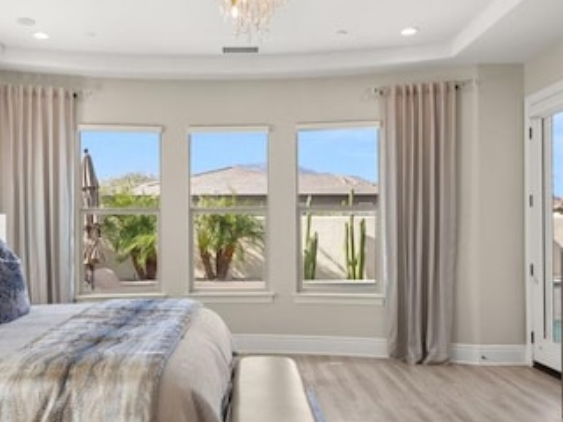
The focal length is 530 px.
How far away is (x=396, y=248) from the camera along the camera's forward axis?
15.8 ft

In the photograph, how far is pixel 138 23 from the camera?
3.98 meters

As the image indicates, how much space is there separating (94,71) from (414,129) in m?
2.91

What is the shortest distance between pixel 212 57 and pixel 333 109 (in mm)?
1240

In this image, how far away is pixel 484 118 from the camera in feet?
15.8

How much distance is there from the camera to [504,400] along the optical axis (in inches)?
145

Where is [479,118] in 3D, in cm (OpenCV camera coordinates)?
(170, -79, 480)

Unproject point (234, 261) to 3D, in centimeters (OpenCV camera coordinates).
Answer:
(-48, 50, 519)

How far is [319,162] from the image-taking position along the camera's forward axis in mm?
5199

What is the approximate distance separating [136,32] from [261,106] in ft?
4.62

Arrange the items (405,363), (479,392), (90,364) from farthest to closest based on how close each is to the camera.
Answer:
(405,363)
(479,392)
(90,364)

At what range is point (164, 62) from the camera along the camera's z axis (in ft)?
15.5

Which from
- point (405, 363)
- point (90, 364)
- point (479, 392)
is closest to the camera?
point (90, 364)

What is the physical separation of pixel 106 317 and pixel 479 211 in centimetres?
350

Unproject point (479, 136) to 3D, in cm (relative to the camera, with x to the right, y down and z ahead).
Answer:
(170, -64, 480)

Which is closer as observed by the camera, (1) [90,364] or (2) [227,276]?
(1) [90,364]

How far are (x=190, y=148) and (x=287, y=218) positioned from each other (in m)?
1.16

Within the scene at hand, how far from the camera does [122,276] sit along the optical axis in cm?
504

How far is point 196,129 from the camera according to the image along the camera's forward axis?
5.04 meters

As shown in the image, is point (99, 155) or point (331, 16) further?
point (99, 155)

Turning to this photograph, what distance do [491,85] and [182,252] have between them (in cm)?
315

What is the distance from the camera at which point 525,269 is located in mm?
4693

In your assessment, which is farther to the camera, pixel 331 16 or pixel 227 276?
pixel 227 276
